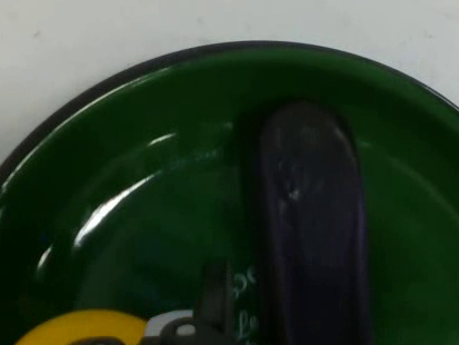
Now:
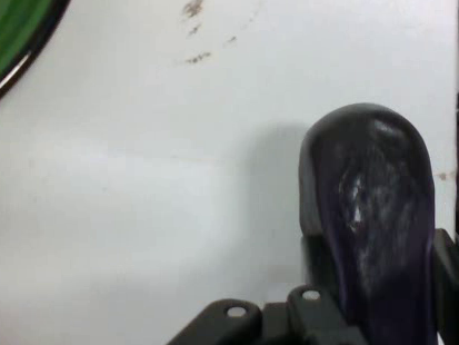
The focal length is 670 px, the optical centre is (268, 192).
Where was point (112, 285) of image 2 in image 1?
out of view
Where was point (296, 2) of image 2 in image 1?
out of view
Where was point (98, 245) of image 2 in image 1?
out of view
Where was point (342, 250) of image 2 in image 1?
moved
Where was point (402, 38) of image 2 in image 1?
out of view
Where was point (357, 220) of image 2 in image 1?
moved
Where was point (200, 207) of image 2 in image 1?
out of view
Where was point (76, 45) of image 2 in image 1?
out of view
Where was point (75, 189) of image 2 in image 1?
out of view
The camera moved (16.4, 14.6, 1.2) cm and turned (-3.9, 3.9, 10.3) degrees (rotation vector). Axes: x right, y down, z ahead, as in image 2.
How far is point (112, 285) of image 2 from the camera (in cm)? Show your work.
Same point in image 1: out of view, so can't triangulate
Estimated depth ≈ 24.4 cm
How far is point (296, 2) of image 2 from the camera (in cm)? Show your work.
Same point in image 1: out of view, so can't triangulate
Estimated depth ≈ 27.4 cm
